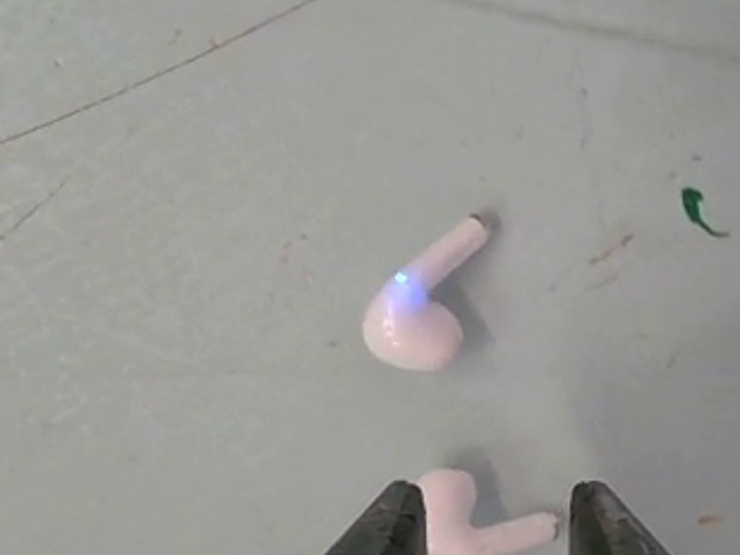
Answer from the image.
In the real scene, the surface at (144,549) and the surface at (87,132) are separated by 8.2 centimeters, point to point.
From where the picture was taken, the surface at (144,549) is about 20.9 centimeters away.
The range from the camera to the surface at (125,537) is 21.0 centimeters.
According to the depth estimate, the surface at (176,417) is 20.7 centimeters from the camera.
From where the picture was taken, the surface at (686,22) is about 19.5 centimeters away.
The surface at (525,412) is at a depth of 20.3 centimeters.
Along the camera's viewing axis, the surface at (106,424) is 20.8 centimeters out.
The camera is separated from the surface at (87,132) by 20.3 centimeters.
